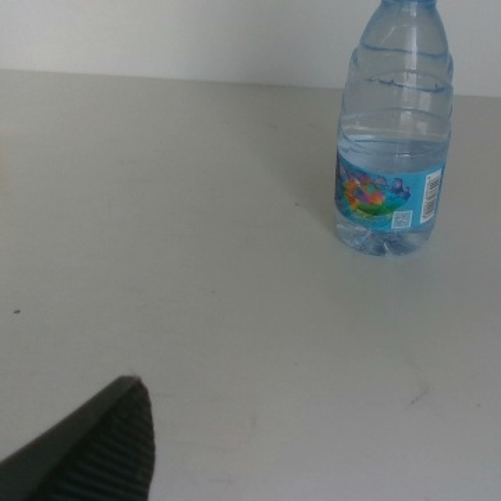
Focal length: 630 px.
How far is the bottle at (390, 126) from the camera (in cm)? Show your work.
Actual size: about 6.2 cm
Endpoints: (340, 123), (450, 130)
Size in the image = sqrt((450 - 340)^2 + (130 - 123)^2) = 110 px
Distance from the camera = focal length * actual size / size in the image = 630 * 6.2 / 110 = 35.5 cm
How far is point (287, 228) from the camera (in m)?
0.414
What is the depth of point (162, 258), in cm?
38.2
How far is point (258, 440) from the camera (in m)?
0.277
